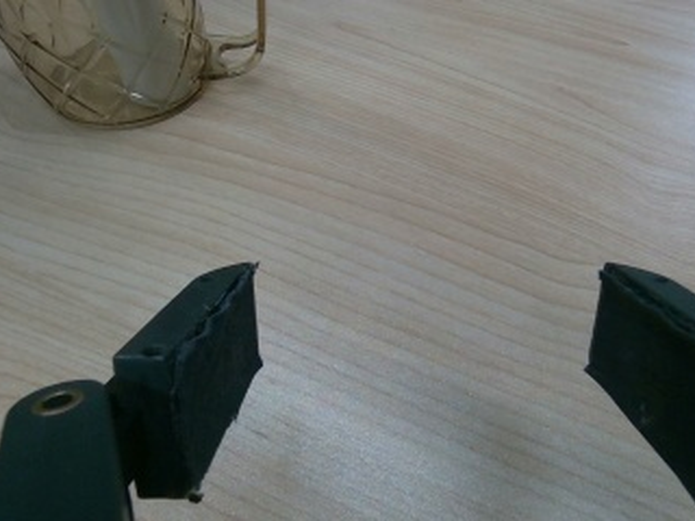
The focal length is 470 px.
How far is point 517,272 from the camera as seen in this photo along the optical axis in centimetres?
15.5

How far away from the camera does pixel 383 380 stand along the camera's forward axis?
0.442ft

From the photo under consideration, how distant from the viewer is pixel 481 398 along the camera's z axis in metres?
0.131

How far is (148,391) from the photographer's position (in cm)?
6.6

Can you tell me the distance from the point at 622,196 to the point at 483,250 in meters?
0.064

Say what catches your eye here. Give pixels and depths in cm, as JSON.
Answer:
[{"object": "cup", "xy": [124, 55], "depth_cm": 17.4}]

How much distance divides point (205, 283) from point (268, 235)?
0.077 meters

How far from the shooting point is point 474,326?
0.144m

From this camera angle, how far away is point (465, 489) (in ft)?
0.387

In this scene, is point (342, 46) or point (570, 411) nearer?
point (570, 411)

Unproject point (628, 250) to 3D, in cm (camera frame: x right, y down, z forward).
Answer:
(10.0, -0.3, 15.9)

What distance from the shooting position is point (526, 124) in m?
0.198

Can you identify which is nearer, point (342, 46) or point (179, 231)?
point (179, 231)

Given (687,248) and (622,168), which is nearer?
(687,248)

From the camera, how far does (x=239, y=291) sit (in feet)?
0.289

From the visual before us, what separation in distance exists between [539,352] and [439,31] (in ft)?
0.583

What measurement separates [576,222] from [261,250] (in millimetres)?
113

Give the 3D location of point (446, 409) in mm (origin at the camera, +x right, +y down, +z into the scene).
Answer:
(28, 41, 130)
